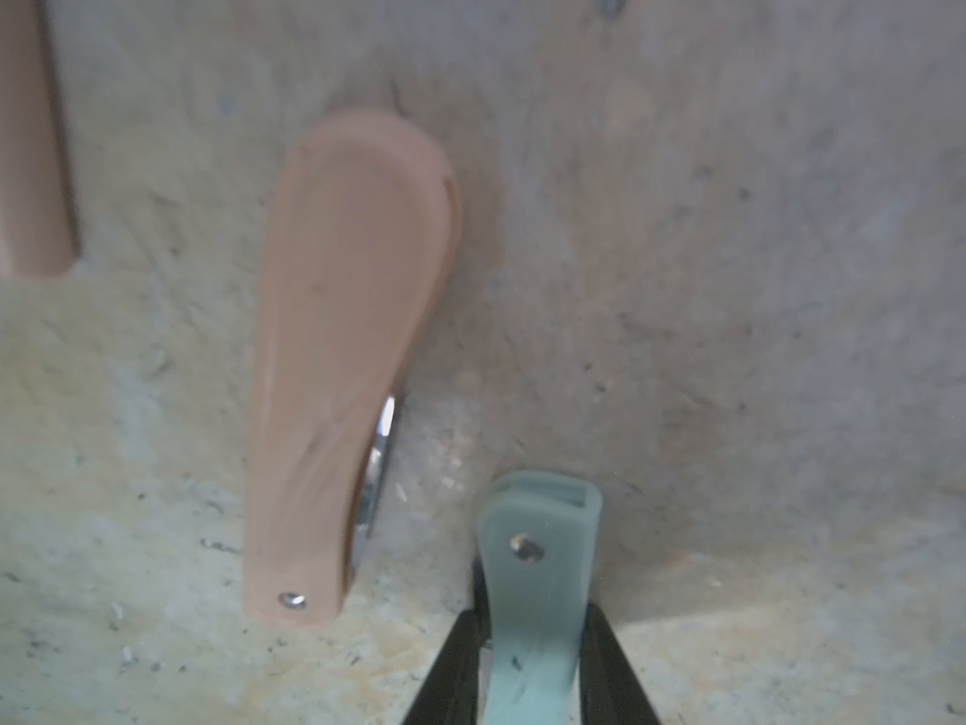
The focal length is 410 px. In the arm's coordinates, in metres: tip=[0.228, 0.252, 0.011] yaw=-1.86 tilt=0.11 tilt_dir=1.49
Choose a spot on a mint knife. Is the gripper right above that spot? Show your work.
Mint knife: at (540, 565)
Spot straight below the gripper: (537, 613)
Offset right in the picture ≈ 0.002 m
Offset up in the picture ≈ 0.022 m
Picture right, in the arm's axes = (cos(yaw), sin(yaw)) = (cos(-1.86), sin(-1.86)) = (-0.285, -0.958)
Picture up, in the arm's axes = (-sin(yaw), cos(yaw)) = (0.958, -0.285)
Move = offset right · picture right + offset up · picture up = 0.002 · (-0.285, -0.958) + 0.022 · (0.958, -0.285) = (0.021, -0.008) m
Goal = tip + move = (0.228, 0.252) + (0.021, -0.008) = (0.249, 0.244) m
Distance to move = √(0.021² + (-0.008)²) = 0.022 m
Lined up (within 0.02 m)? 0.022 ≥ 0.02, so no
